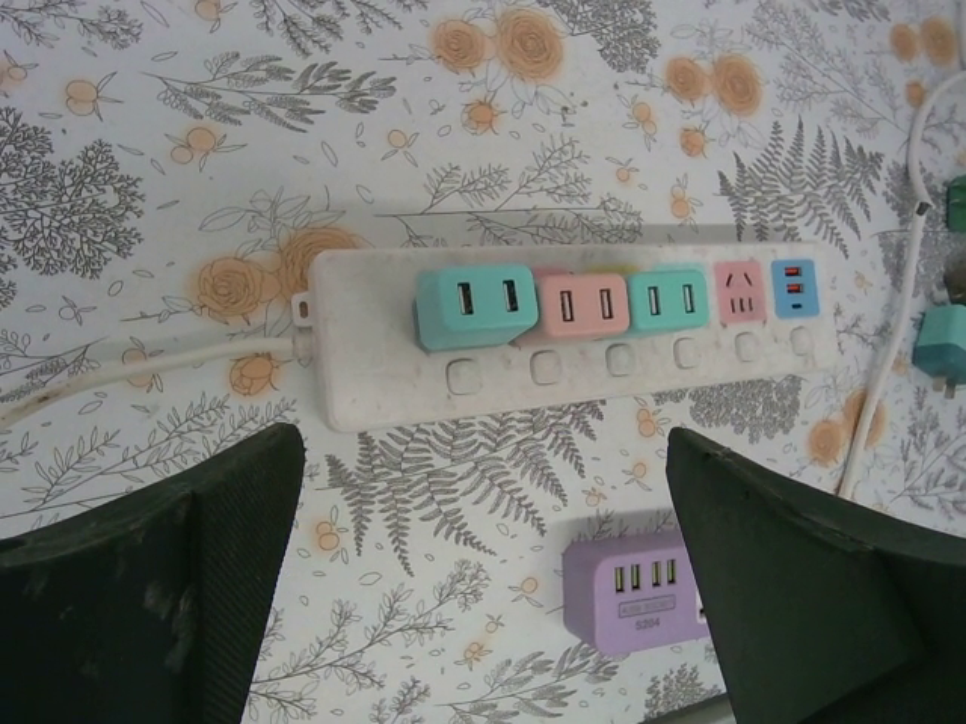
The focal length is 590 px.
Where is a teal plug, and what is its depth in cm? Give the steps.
Location: (468, 305)
Endpoints: (415, 312), (537, 300)
Size in pixels = sqrt((537 - 415)^2 + (312 - 300)^2) = 123 px
True size ≈ 5.0 cm
Distance from the camera = focal length * true size / size in pixels = 590 * 5.0 / 123 = 24.0 cm
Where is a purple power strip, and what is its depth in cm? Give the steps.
Location: (631, 599)
Endpoints: (619, 537), (640, 649)
Size in pixels = sqrt((640 - 619)^2 + (649 - 537)^2) = 114 px
True size ≈ 5.5 cm
Distance from the camera = focal length * true size / size in pixels = 590 * 5.5 / 114 = 28.5 cm
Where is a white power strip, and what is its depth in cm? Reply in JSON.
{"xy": [381, 380], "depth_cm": 25.3}
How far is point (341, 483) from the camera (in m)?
0.275
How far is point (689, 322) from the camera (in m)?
0.257
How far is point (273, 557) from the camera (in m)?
0.131
